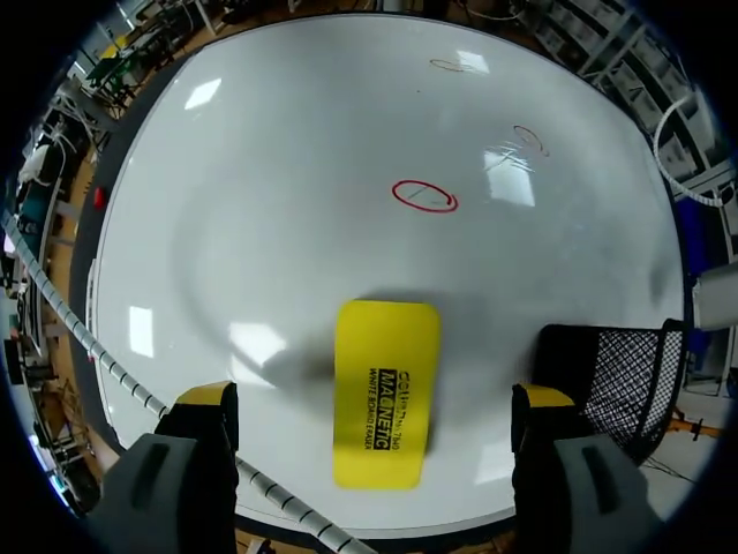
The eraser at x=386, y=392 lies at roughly 107 mm from the camera.
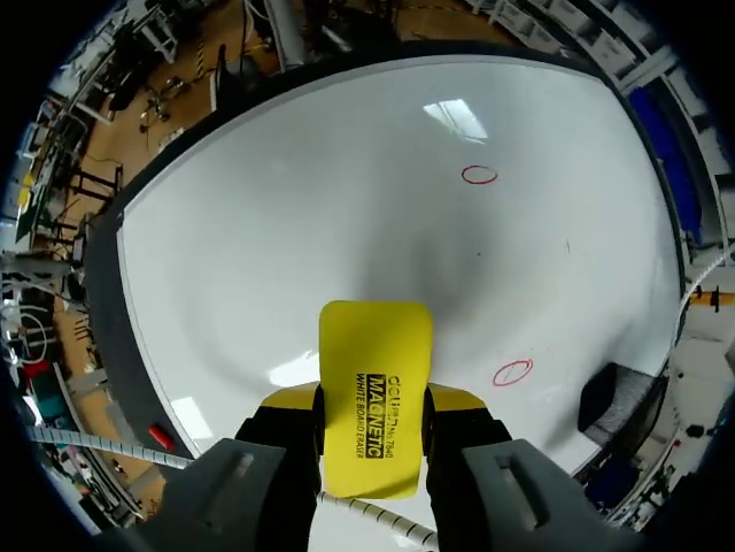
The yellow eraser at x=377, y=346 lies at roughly 93 mm from the camera.
